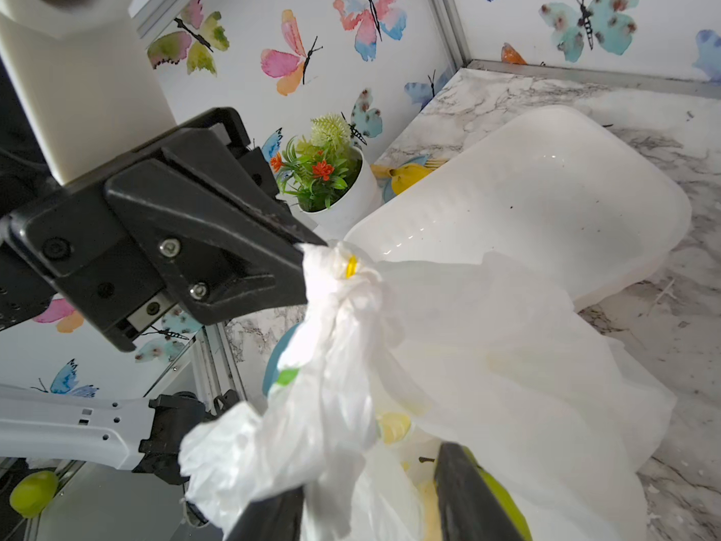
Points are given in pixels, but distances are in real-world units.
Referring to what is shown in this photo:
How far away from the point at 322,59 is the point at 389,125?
7.61 inches

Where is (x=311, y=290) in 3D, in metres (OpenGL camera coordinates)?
(-0.013, -0.005, -0.092)

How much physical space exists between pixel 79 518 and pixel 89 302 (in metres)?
0.801

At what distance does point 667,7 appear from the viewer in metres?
0.414

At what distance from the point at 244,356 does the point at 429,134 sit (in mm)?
518

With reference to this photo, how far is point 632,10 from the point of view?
17.54 inches

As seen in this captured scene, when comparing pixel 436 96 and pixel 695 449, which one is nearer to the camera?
pixel 695 449

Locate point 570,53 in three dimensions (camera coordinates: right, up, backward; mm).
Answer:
(340, 328, -554)

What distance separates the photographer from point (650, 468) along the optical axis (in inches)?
11.00

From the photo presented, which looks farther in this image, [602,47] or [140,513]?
[140,513]

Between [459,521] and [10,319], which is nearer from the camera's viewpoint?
[459,521]

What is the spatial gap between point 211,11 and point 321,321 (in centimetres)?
61.5

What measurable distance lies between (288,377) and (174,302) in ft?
0.248

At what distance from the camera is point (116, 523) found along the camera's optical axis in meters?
0.579

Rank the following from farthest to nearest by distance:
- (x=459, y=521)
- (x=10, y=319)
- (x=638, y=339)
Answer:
(x=638, y=339), (x=10, y=319), (x=459, y=521)

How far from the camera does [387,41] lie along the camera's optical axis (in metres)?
0.666

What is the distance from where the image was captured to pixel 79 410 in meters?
0.364

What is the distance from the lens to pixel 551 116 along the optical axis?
1.411 ft

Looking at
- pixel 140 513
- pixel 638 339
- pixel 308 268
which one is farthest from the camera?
pixel 140 513

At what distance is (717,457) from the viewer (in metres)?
0.263

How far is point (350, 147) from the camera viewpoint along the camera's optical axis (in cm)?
53.2

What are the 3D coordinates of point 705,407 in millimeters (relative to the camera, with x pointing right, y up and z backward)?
(285, -106, -280)

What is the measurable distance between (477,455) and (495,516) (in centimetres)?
6.6
